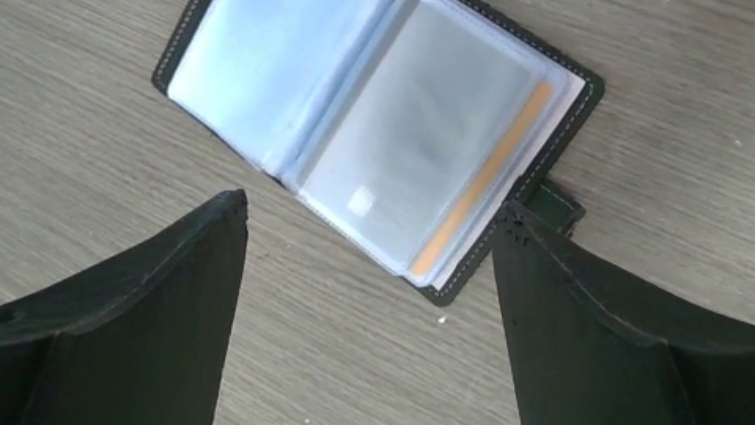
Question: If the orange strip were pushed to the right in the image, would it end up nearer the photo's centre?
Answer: no

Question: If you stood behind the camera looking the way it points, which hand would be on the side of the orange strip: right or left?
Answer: right

